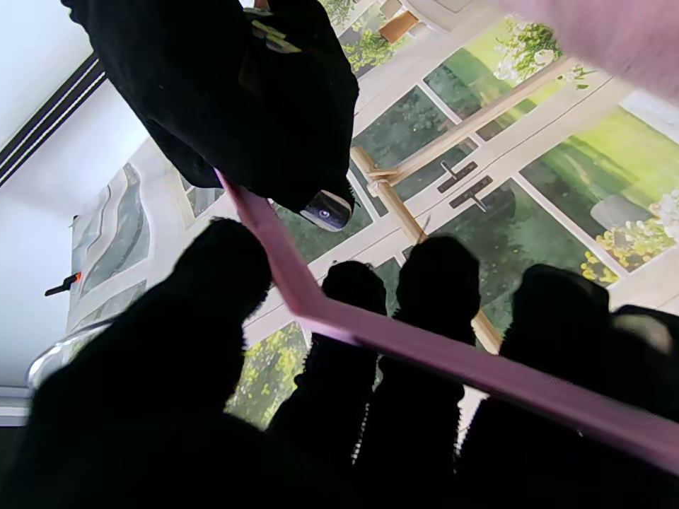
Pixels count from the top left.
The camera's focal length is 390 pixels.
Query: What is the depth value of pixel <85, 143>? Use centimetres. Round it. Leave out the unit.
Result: 99
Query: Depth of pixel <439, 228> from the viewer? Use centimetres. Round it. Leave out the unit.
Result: 57
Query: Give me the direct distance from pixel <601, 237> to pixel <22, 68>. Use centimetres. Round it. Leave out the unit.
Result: 112
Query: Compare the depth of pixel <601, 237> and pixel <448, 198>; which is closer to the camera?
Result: pixel <601, 237>
